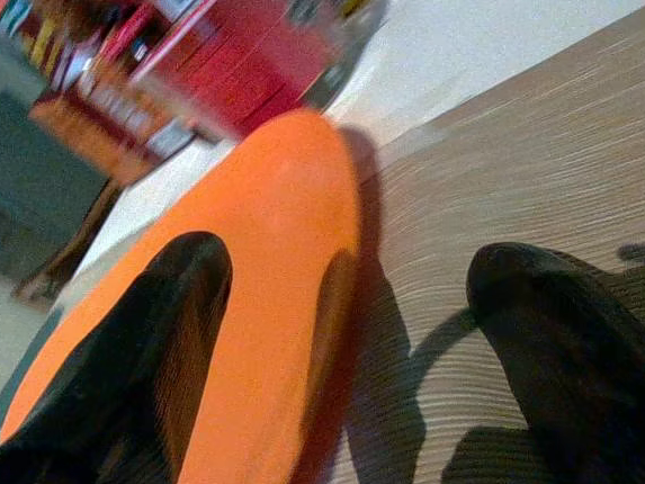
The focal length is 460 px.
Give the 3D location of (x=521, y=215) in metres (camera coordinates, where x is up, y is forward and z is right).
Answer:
(0.007, 0.114, 0.050)

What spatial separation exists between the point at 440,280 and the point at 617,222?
41 mm

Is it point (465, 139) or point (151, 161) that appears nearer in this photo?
point (465, 139)

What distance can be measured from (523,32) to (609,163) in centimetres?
8.6

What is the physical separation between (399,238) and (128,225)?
340 millimetres

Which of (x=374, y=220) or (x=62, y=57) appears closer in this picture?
(x=374, y=220)

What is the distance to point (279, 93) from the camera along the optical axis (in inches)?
9.67

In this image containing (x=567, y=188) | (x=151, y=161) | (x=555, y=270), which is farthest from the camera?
(x=151, y=161)

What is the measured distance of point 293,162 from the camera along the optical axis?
201 millimetres

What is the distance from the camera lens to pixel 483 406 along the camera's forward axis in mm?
92

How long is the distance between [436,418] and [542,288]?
3.8 centimetres

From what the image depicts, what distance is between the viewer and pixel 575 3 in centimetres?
15.5

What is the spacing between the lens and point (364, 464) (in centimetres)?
10.1

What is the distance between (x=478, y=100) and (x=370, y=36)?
0.499ft

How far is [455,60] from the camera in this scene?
19.1cm

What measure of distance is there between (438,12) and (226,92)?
0.120 metres

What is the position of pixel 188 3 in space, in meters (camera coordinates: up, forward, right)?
(0.133, 0.247, -0.075)

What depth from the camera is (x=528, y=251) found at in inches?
3.53

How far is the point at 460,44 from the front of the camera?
0.645 feet

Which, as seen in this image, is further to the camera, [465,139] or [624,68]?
[465,139]

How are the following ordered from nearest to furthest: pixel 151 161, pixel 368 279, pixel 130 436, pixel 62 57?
pixel 130 436 → pixel 368 279 → pixel 62 57 → pixel 151 161

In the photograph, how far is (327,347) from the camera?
0.404ft

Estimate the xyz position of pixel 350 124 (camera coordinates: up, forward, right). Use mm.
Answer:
(59, 226, 14)
